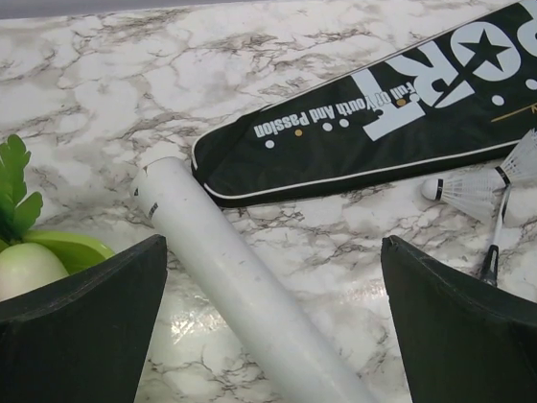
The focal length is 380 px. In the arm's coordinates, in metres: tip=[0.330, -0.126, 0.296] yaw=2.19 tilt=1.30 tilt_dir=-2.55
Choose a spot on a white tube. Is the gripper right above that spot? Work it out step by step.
White tube: at (322, 391)
Where the gripper would land: (266, 312)
Offset right in the picture ≈ 0.051 m
Offset up in the picture ≈ -0.067 m
Picture right, in the arm's axes = (cos(yaw), sin(yaw)) = (cos(2.19), sin(2.19)) = (-0.580, 0.814)
Picture up, in the arm's axes = (-sin(yaw), cos(yaw)) = (-0.814, -0.580)
Move = offset right * picture right + offset up * picture up = 0.051 * (-0.580, 0.814) + (-0.067) * (-0.814, -0.580) = (0.025, 0.080) m
Target = tip + move = (0.330, -0.126) + (0.025, 0.080) = (0.355, -0.046) m
Distance to move = sqrt(0.025^2 + 0.080^2) = 0.084 m
Lined up (within 0.02 m)? 0.084 >= 0.02, so no
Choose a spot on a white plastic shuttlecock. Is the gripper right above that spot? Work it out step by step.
White plastic shuttlecock: at (467, 193)
Where the gripper would land: (266, 312)
Offset right in the picture ≈ 0.233 m
Offset up in the picture ≈ 0.139 m
Picture right, in the arm's axes = (cos(yaw), sin(yaw)) = (cos(2.19), sin(2.19)) = (-0.580, 0.814)
Picture up, in the arm's axes = (-sin(yaw), cos(yaw)) = (-0.814, -0.580)
Move = offset right * picture right + offset up * picture up = 0.233 * (-0.580, 0.814) + 0.139 * (-0.814, -0.580) = (-0.248, 0.109) m
Target = tip + move = (0.330, -0.126) + (-0.248, 0.109) = (0.082, -0.017) m
Distance to move = sqrt((-0.248)^2 + 0.109^2) = 0.271 m
Lined up (within 0.02 m)? 0.271 >= 0.02, so no
